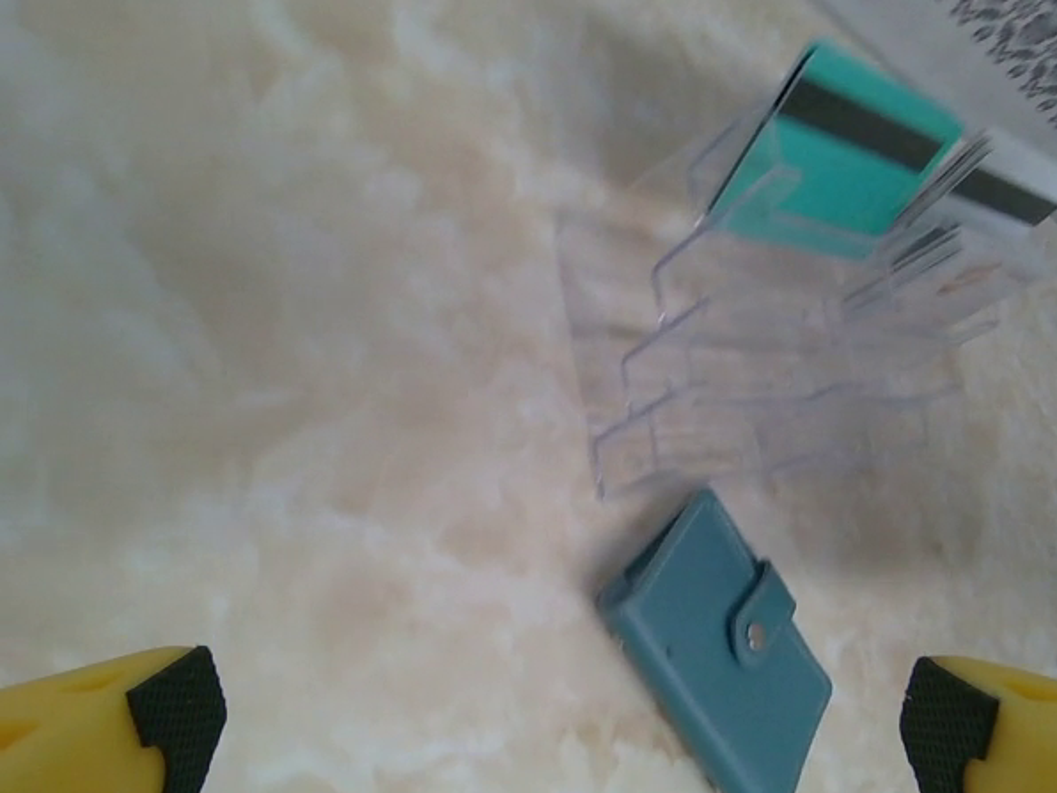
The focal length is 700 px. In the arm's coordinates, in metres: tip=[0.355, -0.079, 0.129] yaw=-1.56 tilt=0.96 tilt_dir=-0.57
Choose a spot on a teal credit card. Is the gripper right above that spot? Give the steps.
Teal credit card: at (846, 153)
Going straight down, the gripper lands at: (286, 665)
Error right in the picture ≈ 0.120 m
Error up in the picture ≈ 0.153 m
Picture right, in the arm's axes = (cos(yaw), sin(yaw)) = (cos(-1.56), sin(-1.56)) = (0.011, -1.000)
Picture up, in the arm's axes = (-sin(yaw), cos(yaw)) = (1.000, 0.011)
Move = error right * picture right + error up * picture up = 0.120 * (0.011, -1.000) + 0.153 * (1.000, 0.011) = (0.154, -0.118) m
New position = tip + move = (0.355, -0.079) + (0.154, -0.118) = (0.509, -0.197) m
Distance to move = sqrt(0.154^2 + (-0.118)^2) = 0.194 m
Lined up (within 0.02 m)? 0.194 >= 0.02, so no
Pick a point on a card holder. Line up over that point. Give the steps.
Card holder: at (719, 659)
Going straight down, the gripper lands at: (286, 665)
Error right in the picture ≈ 0.145 m
Error up in the picture ≈ 0.001 m
Picture right, in the arm's axes = (cos(yaw), sin(yaw)) = (cos(-1.56), sin(-1.56)) = (0.011, -1.000)
Picture up, in the arm's axes = (-sin(yaw), cos(yaw)) = (1.000, 0.011)
Move = error right * picture right + error up * picture up = 0.145 * (0.011, -1.000) + 0.001 * (1.000, 0.011) = (0.003, -0.145) m
New position = tip + move = (0.355, -0.079) + (0.003, -0.145) = (0.358, -0.224) m
Distance to move = sqrt(0.003^2 + (-0.145)^2) = 0.145 m
Lined up before the move (within 0.02 m)? 0.145 >= 0.02, so no
